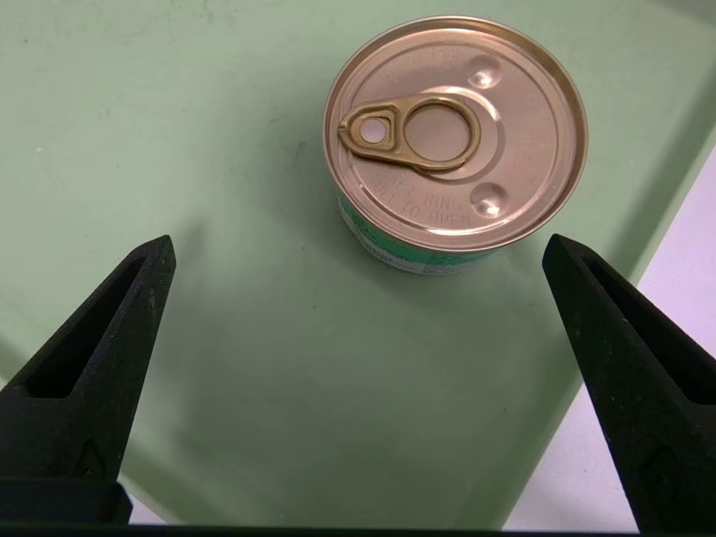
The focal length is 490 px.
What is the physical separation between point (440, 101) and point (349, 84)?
0.025 m

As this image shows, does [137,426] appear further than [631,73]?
No

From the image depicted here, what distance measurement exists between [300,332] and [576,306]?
0.256 feet

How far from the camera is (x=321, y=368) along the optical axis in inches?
5.81

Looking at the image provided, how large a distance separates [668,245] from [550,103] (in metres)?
0.068

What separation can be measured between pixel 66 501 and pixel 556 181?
0.119 meters

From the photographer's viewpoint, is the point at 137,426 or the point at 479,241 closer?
the point at 479,241

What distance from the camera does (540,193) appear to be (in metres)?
0.124

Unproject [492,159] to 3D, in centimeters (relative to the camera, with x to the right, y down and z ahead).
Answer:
(3.4, -2.8, 12.7)

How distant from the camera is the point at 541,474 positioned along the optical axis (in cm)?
14.3

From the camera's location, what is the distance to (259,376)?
5.77 inches

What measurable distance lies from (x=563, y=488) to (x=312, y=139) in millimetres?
132

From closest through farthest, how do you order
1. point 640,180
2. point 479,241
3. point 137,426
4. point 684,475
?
point 684,475
point 479,241
point 137,426
point 640,180

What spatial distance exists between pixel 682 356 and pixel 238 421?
4.42 inches

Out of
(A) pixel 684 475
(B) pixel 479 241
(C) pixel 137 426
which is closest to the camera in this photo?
(A) pixel 684 475

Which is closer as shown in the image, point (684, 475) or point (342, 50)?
point (684, 475)

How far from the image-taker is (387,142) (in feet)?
0.416

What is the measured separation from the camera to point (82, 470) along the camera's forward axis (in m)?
0.068

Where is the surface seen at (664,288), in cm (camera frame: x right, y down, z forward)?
(9.4, 0.6, 15.7)

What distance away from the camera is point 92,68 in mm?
169

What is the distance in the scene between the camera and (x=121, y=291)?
9.5cm

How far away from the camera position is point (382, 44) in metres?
0.132

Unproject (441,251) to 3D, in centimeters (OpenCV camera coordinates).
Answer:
(2.0, -0.4, 12.3)
